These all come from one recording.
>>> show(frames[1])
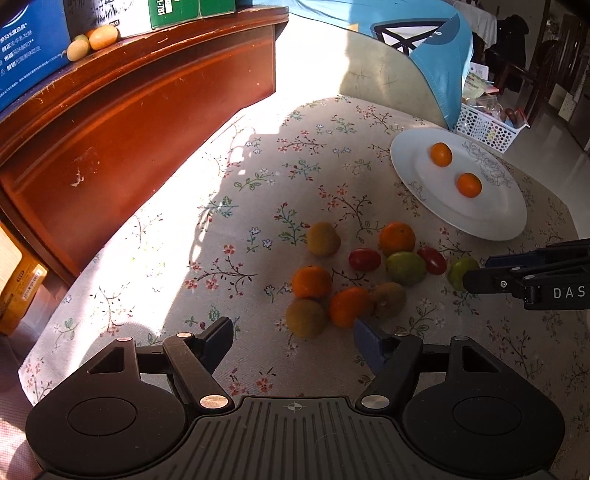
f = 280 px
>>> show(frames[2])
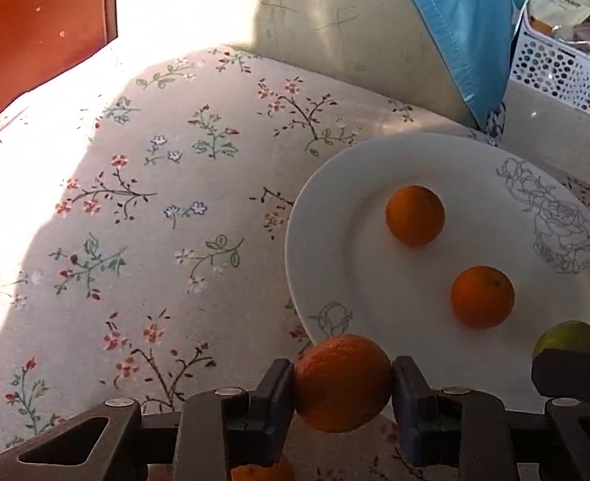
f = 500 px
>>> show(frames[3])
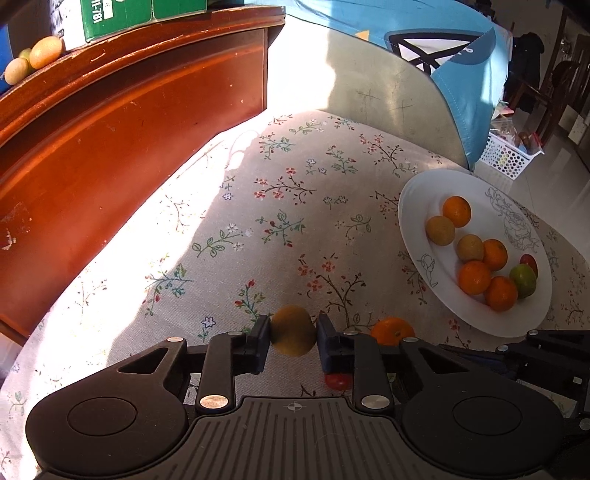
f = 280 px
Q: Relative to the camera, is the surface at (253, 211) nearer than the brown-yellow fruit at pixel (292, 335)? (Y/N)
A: N.
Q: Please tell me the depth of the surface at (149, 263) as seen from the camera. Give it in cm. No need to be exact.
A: 21 centimeters.
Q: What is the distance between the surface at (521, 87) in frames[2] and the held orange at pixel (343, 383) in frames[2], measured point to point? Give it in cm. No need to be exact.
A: 122 centimeters.
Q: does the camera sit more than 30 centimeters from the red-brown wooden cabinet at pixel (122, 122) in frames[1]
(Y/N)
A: N.
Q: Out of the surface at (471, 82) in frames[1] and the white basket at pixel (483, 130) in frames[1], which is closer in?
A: The surface at (471, 82) in frames[1].
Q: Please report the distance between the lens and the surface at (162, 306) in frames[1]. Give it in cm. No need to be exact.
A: 21 centimeters.
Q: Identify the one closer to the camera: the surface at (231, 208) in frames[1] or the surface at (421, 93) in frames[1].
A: The surface at (231, 208) in frames[1].
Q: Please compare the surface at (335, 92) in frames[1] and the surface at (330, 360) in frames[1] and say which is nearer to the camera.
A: The surface at (330, 360) in frames[1].
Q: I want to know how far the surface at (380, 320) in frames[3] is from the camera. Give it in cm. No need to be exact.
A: 20 centimeters.
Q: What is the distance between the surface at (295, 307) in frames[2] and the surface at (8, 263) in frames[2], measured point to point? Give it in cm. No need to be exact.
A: 16 centimeters.
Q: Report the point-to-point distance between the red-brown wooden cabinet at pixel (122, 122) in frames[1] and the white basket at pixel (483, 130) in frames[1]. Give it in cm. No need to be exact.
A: 137 centimeters.
